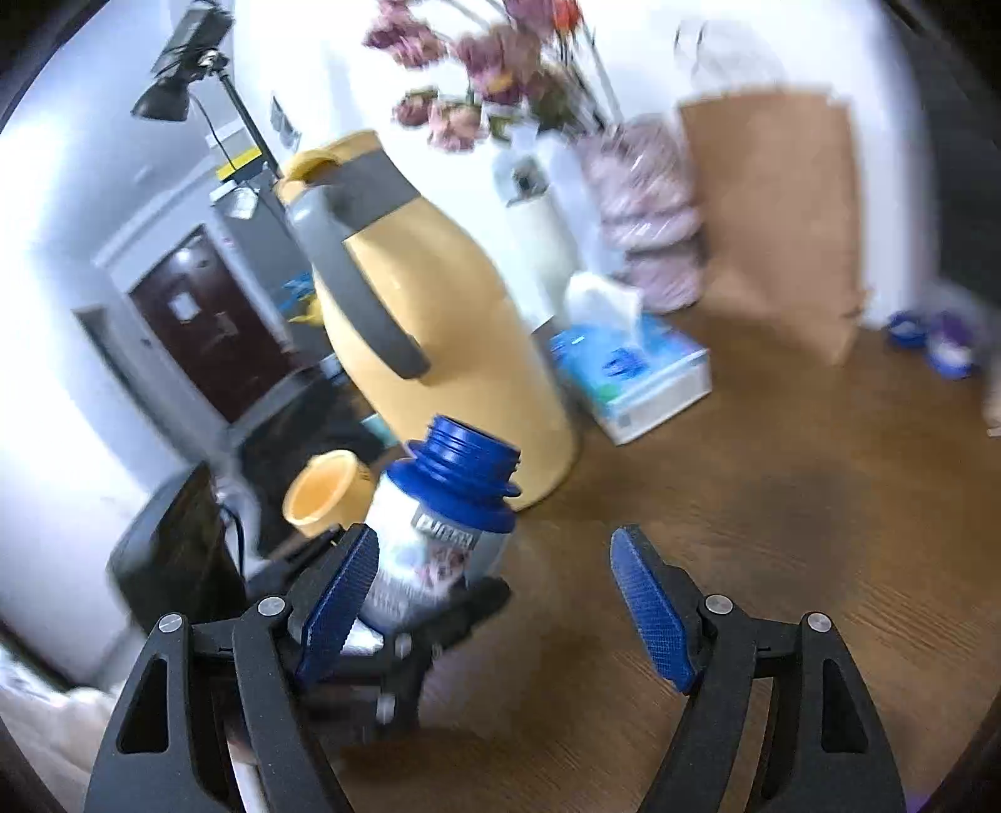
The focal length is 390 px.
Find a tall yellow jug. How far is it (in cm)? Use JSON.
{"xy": [425, 328], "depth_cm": 21.7}
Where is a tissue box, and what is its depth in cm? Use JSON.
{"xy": [630, 388], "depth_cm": 29.0}
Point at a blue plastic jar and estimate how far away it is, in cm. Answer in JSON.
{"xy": [439, 515], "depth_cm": 13.6}
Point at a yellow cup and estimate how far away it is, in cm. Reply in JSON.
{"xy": [345, 498], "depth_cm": 32.5}
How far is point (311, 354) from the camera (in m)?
2.481
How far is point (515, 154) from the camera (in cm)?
38.7
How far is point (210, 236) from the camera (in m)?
2.735
